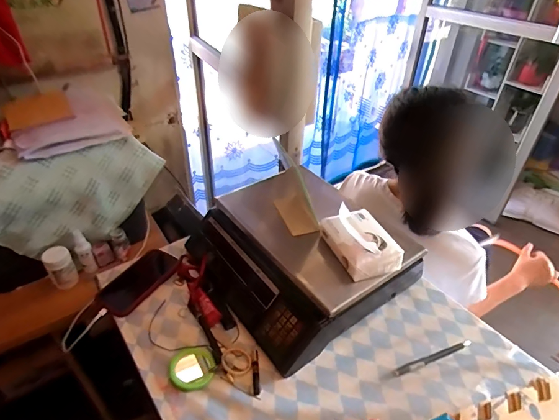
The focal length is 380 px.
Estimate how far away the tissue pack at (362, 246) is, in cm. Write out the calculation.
Opposite edges: (341, 202), (398, 270)
True span: about 14.7 cm
Apparent span = sqrt((398 - 341)^2 + (270 - 202)^2) = 89 px
Distance from the camera = focal length * true span / apparent span = 380 * 14.7 / 89 = 62.8 cm
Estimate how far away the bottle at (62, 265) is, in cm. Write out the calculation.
Opposite edges: (50, 247), (70, 288)
True span: about 10.3 cm
Apparent span = sqrt((70 - 50)^2 + (288 - 247)^2) = 46 px
Distance from the camera = focal length * true span / apparent span = 380 * 10.3 / 46 = 85.1 cm
